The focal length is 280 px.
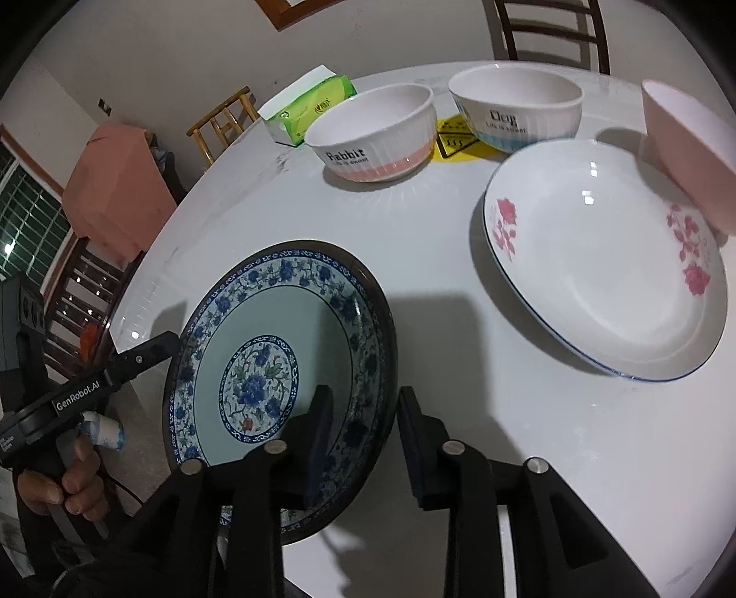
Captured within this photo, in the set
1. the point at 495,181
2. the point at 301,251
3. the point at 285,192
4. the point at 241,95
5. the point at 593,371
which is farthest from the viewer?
the point at 241,95

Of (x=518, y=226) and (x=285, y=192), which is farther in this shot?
(x=285, y=192)

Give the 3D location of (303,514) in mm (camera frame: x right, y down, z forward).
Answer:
(-27, 89, 103)

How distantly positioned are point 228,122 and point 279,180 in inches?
48.61

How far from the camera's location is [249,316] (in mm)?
199

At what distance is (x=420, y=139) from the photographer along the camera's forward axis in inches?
6.86

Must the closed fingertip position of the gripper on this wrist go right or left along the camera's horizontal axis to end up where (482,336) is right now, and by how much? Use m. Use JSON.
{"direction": "right", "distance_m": 0.061}

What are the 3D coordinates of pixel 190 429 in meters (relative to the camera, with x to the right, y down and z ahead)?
(-0.131, 0.085, 0.172)

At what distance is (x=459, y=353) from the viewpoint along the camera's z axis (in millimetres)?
140

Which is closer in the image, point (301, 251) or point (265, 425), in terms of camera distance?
point (265, 425)

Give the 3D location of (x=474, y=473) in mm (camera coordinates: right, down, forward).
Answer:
(30, 42, 64)

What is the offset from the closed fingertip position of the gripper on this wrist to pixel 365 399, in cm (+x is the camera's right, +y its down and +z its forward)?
(0.0, 0.2, 0.2)

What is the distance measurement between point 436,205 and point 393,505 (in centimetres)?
19.4

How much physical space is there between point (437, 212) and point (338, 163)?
3.31 inches

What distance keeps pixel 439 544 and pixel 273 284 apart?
194 mm

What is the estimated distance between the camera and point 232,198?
359mm

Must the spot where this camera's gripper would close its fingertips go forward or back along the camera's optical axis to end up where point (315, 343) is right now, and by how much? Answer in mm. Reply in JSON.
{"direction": "forward", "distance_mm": 39}

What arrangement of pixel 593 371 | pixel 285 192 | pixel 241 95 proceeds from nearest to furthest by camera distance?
pixel 593 371
pixel 285 192
pixel 241 95

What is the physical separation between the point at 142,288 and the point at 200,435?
1.259 feet

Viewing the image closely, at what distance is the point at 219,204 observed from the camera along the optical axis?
1.223 feet

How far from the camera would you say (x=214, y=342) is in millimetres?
203

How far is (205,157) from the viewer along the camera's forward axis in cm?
111.7

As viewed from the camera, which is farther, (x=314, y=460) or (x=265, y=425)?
(x=265, y=425)

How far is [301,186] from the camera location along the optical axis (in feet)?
0.925

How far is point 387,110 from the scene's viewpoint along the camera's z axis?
0.720ft

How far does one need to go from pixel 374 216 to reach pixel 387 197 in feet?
0.075

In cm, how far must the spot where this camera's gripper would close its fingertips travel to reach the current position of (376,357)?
1.9
